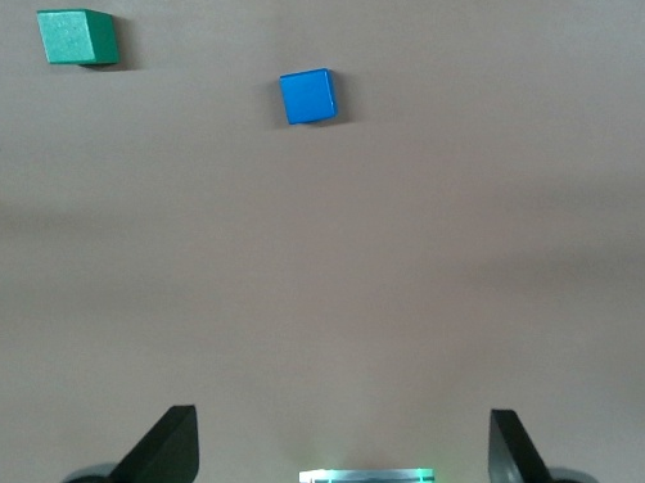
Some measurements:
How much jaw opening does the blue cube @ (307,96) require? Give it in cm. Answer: around 5.7 cm
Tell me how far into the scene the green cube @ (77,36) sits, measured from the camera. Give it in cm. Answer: around 48.9 cm
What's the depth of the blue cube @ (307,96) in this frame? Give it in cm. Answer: around 51.8 cm
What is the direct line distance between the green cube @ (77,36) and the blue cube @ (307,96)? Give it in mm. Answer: around 233 mm
